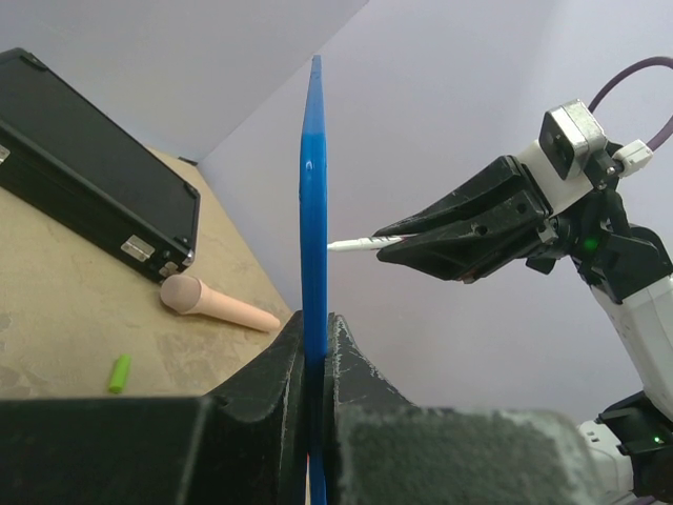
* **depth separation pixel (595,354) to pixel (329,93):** 0.188 m.
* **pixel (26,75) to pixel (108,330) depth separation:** 0.068 m.
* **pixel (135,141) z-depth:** 0.603 m.
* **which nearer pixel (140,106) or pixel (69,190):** Pixel (69,190).
